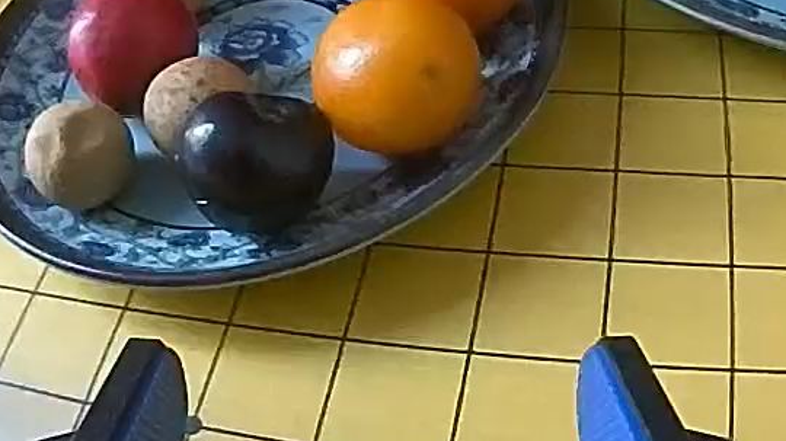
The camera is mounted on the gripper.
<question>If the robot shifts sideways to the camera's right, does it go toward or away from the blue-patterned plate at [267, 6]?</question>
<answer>away from</answer>
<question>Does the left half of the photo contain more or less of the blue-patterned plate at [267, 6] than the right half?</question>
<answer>more</answer>
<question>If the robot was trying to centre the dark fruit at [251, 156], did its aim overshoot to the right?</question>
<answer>yes</answer>
